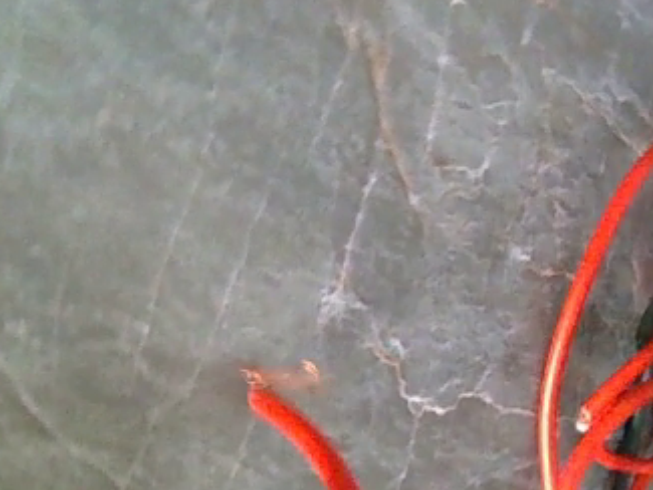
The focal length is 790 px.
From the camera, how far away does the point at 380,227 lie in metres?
0.117

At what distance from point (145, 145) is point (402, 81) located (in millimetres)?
40

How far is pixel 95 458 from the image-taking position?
96 mm

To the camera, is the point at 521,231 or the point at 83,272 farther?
the point at 521,231

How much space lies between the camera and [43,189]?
9.0 cm

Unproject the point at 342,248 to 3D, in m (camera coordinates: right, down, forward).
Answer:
(0.002, 0.001, 0.114)

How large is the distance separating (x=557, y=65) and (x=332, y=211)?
0.052 meters

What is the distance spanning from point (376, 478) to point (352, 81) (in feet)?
0.200

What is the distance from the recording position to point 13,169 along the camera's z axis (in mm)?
88

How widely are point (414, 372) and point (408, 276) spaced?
0.63 inches

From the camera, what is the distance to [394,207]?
0.389 feet

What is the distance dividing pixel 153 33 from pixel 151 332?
0.115 ft

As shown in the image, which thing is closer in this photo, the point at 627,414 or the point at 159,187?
the point at 159,187

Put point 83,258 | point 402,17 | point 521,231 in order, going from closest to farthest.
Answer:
point 83,258, point 402,17, point 521,231

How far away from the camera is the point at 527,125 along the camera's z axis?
0.133m

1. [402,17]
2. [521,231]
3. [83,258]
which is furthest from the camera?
[521,231]

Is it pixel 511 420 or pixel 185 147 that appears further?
pixel 511 420

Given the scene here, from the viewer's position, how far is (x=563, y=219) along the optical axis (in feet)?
0.466

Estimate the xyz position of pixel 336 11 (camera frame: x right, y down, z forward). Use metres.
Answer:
(0.002, -0.031, 0.108)

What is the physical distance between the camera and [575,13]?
0.136 meters

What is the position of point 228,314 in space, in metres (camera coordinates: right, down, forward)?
(-0.013, 0.009, 0.104)

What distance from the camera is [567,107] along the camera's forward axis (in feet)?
0.454

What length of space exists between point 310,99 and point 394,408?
0.050 m
